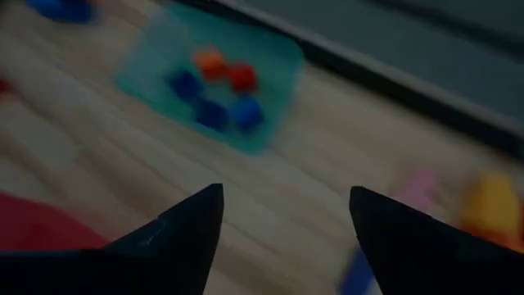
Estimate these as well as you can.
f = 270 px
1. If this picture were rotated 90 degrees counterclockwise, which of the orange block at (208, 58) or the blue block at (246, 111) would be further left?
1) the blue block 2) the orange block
2) the orange block
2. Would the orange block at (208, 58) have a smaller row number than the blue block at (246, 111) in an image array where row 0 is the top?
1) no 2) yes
2) yes
